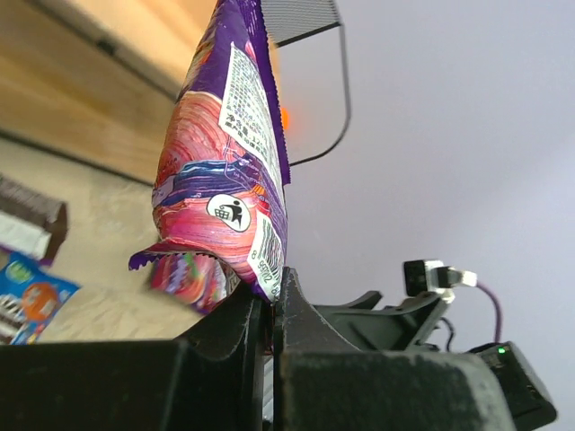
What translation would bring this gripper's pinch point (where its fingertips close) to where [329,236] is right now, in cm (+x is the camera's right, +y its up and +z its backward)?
(8.2, -1.3, -57.1)

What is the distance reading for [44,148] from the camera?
0.307 m

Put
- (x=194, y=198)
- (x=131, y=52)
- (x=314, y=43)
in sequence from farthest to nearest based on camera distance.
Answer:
1. (x=314, y=43)
2. (x=131, y=52)
3. (x=194, y=198)

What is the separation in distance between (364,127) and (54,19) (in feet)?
1.913

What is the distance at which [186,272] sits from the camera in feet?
1.378

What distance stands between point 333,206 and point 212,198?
622 millimetres

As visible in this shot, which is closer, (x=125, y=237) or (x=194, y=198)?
(x=194, y=198)

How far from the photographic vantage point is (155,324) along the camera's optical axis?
0.408 m

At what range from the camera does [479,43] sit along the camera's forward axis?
611 mm

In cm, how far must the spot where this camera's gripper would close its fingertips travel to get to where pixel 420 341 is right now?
21.5

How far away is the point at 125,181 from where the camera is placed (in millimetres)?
393

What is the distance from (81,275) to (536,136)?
2.245 ft

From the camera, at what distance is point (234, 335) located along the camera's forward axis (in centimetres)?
7.9

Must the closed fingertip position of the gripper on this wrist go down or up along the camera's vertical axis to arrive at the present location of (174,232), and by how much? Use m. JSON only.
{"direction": "up", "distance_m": 0.021}

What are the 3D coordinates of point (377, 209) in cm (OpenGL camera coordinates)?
(16.4, 1.7, -68.2)

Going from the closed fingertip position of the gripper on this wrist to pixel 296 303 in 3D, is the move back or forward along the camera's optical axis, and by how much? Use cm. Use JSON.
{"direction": "back", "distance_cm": 4.6}

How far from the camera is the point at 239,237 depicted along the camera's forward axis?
0.102 m

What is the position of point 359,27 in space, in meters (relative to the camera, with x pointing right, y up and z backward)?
(0.132, 0.379, -0.689)

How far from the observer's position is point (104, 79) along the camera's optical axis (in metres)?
0.364

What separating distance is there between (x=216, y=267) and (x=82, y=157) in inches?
8.66

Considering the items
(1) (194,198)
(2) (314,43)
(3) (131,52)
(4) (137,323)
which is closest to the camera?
(1) (194,198)

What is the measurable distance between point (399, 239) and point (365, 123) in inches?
9.28

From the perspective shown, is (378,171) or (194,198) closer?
(194,198)

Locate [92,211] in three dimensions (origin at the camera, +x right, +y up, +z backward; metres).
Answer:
(-0.202, 0.007, -0.349)

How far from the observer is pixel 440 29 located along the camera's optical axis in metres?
0.634

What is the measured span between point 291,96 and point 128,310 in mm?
544

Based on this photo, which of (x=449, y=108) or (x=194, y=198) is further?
(x=449, y=108)
